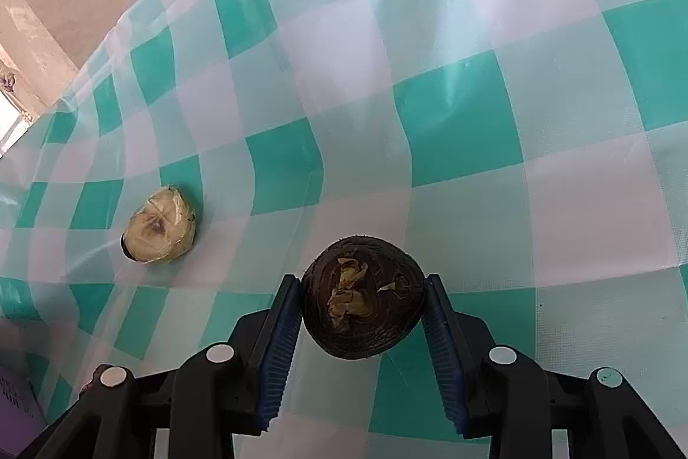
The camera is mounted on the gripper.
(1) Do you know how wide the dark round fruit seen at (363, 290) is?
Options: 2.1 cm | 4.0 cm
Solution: 4.0 cm
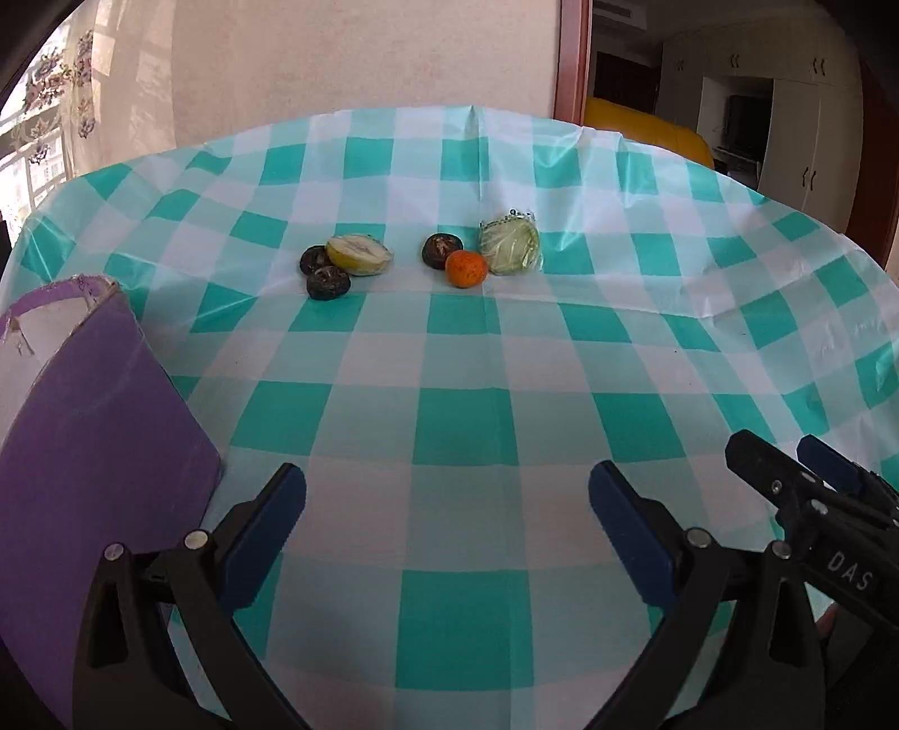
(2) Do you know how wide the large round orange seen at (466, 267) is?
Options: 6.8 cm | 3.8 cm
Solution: 3.8 cm
